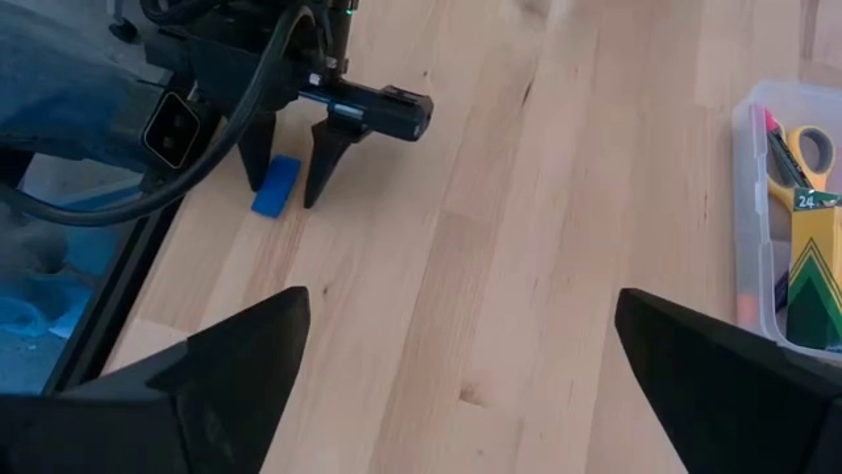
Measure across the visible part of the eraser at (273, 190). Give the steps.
Real size: about 4.9 cm
Edges: (263, 214), (289, 158)
Size in the image = sqrt((289 - 263)^2 + (214 - 158)^2) = 62 px
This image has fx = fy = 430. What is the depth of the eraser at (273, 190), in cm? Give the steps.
Distance = focal length * real size / size in the image = 430 * 4.9 / 62 = 34.0 cm
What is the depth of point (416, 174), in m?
0.34
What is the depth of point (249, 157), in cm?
30.2
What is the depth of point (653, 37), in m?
0.39
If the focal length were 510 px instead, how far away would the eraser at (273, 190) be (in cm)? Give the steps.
Distance = focal length * real size / size in the image = 510 * 4.9 / 62 = 40.3 cm
